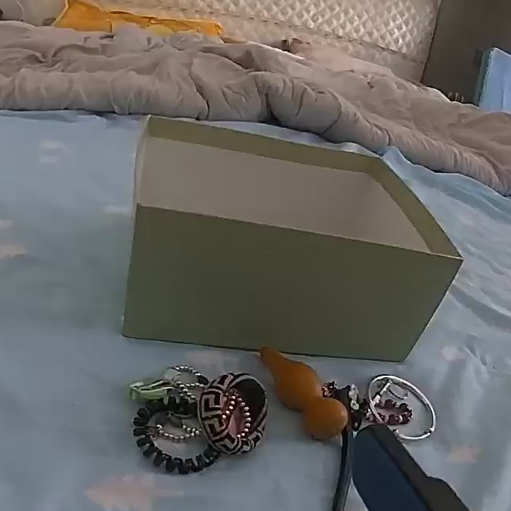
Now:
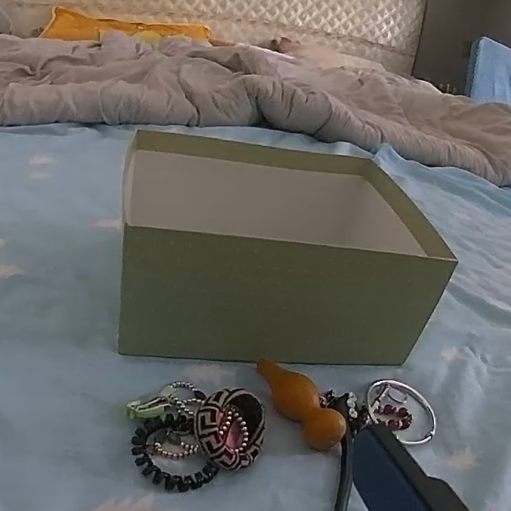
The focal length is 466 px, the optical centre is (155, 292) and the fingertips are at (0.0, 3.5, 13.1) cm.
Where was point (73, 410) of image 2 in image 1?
[77, 388]
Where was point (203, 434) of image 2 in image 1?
[207, 417]
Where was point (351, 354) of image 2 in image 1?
[354, 347]
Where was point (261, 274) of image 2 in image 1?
[271, 260]
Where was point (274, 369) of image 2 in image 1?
[277, 358]
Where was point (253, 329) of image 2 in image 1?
[257, 318]
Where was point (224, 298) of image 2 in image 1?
[232, 283]
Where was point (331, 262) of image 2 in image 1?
[339, 254]
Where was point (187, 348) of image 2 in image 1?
[191, 333]
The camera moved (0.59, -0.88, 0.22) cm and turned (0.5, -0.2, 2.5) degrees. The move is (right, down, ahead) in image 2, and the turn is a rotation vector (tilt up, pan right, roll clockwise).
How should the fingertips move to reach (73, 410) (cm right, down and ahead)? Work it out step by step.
Match in image 1: (77, 388)
Lens distortion: small
Without the rotation = (77, 388) rotated by (-0.5, 0.2, -2.5) degrees = (83, 395)
Shift in y = 395 - 410 = -15 px
Pixels from centre = 395 - 292 = 103 px
Depth = (focal length * move down - pixels from centre * move ahead) / shift = (466 * (-0.88) - 103 * 0.22) / (-15) = (-410.08 - 22.66) / (-15) = -432.74 / (-15) = 28.8 cm
Right of the camera: about -5.2 cm
Down from the camera: about 7.5 cm
From the fingertips = (right, down, depth) - fingertips = (-5.2, 7.5, 28.8) - (0.0, 3.5, 13.1) = (-5.2, 4.0, 15.7) cm
Is that point where the fingertips would close? no
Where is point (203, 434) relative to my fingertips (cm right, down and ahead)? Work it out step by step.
Match in image 1: (207, 417)
Lens distortion: too large to triangulate
Depth by eye: about 26.0 cm
Right of the camera: about 2.8 cm
Down from the camera: about 8.2 cm
From the fingertips = (right, down, depth) - fingertips = (2.8, 8.2, 26.0) - (0.0, 3.5, 13.1) = (2.8, 4.7, 12.9) cm
Is that point where the fingertips would close? no
